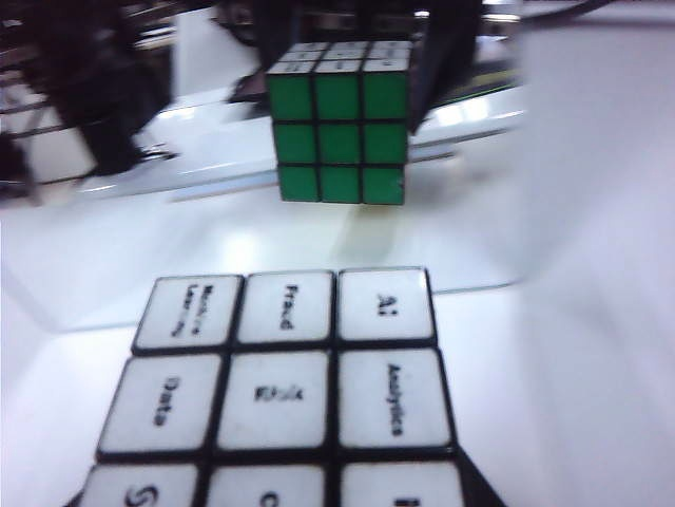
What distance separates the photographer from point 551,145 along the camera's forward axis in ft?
0.727

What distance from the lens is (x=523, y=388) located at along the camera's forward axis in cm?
15.1

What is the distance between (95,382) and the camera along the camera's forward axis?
7.47 inches

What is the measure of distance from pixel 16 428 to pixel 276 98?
0.161 metres

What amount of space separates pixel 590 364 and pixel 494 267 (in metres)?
0.047

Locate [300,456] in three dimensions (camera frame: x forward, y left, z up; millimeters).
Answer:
(73, 7, -31)

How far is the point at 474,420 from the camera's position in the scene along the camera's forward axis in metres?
0.147

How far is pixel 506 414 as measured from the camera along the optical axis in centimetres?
14.6

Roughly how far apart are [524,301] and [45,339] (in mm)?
201

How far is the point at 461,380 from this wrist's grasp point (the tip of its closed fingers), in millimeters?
77

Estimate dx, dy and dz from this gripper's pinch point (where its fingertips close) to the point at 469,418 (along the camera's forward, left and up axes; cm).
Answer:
(5.2, -4.8, -1.4)

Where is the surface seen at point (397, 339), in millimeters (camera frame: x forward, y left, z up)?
(87, -10, -16)

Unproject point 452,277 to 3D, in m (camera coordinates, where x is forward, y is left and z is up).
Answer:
(0.183, -0.042, -0.010)

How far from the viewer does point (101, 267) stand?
0.236 metres

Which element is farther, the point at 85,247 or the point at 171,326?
the point at 85,247

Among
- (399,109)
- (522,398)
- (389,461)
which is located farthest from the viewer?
(399,109)

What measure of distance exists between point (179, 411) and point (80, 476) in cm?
11.7

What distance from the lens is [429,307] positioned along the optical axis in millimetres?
93

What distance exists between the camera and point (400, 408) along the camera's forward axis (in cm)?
7.9

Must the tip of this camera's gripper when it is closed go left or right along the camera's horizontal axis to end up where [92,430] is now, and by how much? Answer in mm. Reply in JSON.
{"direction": "left", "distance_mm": 82}

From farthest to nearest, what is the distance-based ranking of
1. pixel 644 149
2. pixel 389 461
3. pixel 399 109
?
pixel 644 149
pixel 399 109
pixel 389 461

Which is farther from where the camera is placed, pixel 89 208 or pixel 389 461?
pixel 89 208

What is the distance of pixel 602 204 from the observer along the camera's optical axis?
192mm

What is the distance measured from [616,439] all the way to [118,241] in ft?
0.754

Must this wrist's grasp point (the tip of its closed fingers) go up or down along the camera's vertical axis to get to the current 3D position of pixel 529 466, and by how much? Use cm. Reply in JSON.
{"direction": "down", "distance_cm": 2.3}

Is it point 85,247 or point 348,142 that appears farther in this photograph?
point 85,247

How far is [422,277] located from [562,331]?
0.283 feet
